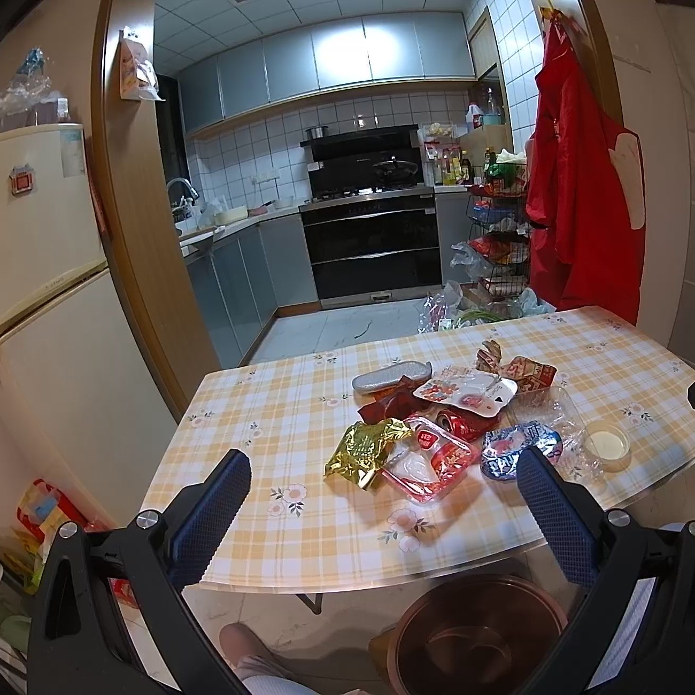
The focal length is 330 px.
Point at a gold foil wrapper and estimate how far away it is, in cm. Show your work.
Pixel: (365, 450)
Edge pixels: (342, 477), (391, 418)
Size in the image = √((391 - 342)² + (477 - 418)²) = 77 px
Real size ≈ 11.2 cm
Distance from the camera = focal length × real size / size in the image = 330 × 11.2 / 77 = 48.0 cm
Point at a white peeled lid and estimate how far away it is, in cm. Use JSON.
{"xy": [469, 391], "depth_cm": 53.2}
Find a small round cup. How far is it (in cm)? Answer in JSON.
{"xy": [607, 444], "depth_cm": 43.6}
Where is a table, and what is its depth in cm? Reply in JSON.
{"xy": [287, 428], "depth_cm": 59.3}
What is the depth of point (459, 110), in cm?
205.0
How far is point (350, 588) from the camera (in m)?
0.326
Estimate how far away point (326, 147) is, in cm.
215.6
